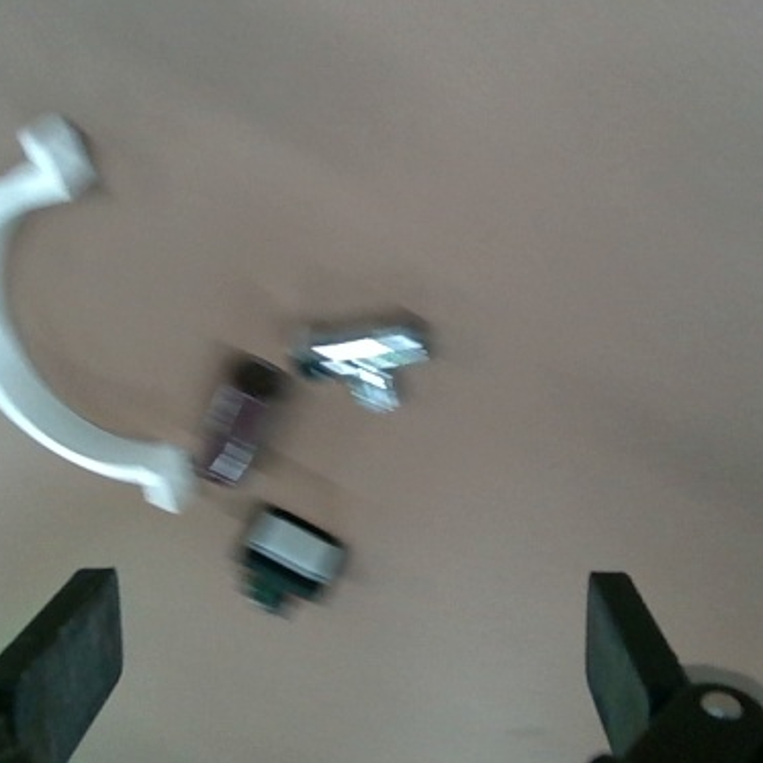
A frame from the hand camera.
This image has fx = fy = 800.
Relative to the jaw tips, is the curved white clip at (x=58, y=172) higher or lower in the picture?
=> higher
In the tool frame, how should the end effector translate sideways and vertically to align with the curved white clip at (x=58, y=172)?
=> 14 cm left; 11 cm up
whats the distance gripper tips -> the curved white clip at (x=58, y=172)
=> 26 cm
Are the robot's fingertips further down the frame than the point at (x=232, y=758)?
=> no
